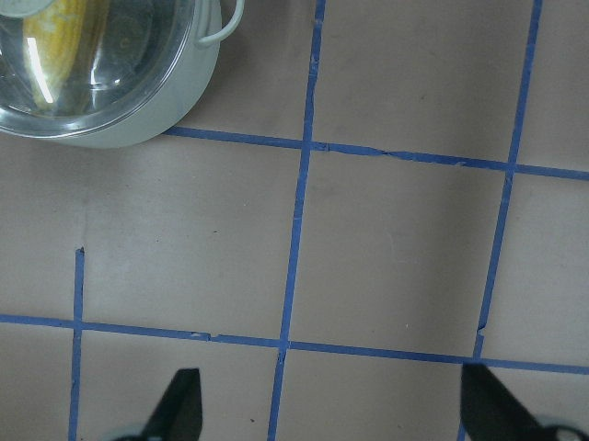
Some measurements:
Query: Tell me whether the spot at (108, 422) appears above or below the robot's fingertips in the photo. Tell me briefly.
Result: In the photo, the spot at (108, 422) is below the robot's fingertips.
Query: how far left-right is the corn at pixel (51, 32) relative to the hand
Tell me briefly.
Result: About 21.9 cm left, I think.
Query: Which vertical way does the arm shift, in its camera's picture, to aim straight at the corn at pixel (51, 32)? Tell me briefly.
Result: Up in the wrist-cam view.
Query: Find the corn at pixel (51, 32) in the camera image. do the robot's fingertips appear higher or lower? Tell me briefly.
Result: The robot's fingertips are lower in the camera image.
